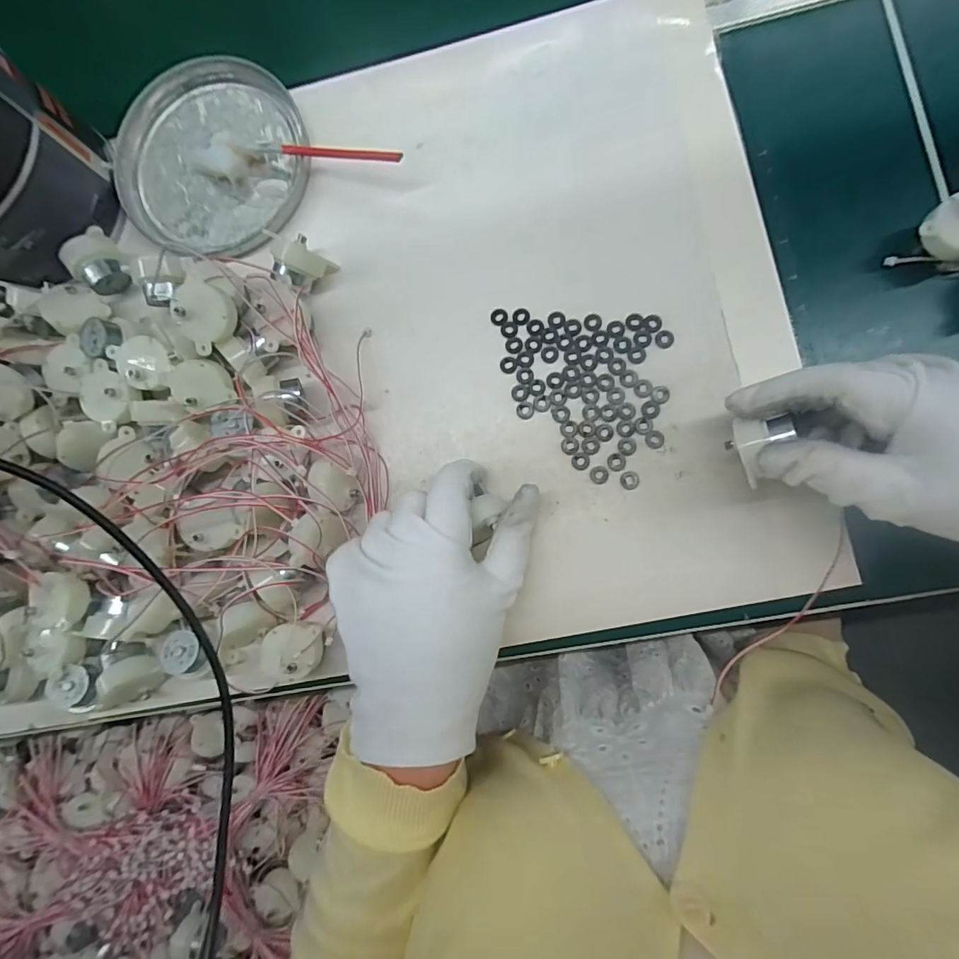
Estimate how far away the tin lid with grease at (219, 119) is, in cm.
32.3
